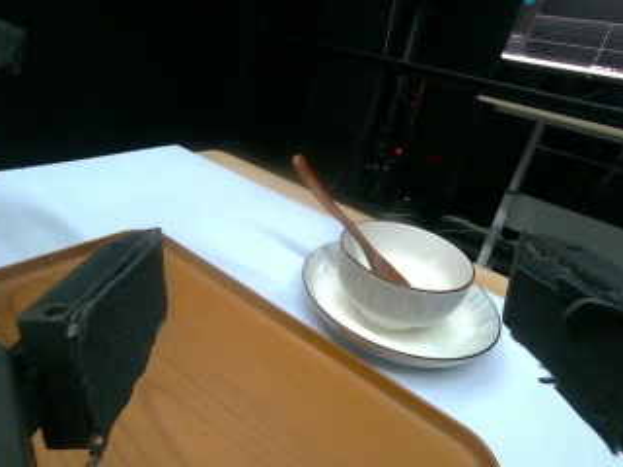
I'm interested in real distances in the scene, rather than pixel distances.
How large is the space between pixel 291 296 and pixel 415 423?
158 millimetres

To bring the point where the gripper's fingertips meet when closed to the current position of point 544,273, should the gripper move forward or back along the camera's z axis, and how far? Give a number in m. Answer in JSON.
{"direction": "back", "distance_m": 0.031}

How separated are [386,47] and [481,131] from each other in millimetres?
695

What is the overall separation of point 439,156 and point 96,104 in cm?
176.0

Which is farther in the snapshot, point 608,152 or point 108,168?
point 608,152

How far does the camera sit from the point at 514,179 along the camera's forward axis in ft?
5.44

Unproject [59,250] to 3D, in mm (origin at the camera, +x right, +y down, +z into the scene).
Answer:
(-227, 15, 370)

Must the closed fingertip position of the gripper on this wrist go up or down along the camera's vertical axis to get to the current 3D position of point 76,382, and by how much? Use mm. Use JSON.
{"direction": "down", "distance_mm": 17}

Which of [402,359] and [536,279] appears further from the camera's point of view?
[402,359]

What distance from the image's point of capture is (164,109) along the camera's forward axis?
108.6 cm

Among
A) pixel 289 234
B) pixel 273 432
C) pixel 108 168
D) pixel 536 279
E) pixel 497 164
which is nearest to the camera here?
pixel 536 279

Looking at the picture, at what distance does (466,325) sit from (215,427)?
0.762 ft

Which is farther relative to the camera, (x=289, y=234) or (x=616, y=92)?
(x=616, y=92)

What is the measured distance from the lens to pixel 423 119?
2.23 metres

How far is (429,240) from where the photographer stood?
40.4cm

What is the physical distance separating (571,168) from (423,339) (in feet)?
5.79

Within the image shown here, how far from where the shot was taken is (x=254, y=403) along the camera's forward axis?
0.28 metres

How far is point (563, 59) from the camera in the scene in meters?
1.49

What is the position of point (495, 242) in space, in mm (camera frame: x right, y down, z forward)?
(745, 36, 1749)

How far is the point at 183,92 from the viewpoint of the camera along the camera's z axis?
1.13 m

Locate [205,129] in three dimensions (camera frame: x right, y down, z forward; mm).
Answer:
(-319, -313, 1256)

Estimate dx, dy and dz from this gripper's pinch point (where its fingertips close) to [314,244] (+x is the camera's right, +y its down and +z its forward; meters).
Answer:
(-0.001, 0.006, 0.390)

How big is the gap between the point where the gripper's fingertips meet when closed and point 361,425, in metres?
0.21

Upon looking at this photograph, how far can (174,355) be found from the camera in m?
0.30

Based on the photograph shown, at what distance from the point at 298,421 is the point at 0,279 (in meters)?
0.27

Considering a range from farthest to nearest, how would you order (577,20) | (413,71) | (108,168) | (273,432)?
(577,20) > (413,71) > (108,168) > (273,432)

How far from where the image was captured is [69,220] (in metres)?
0.44
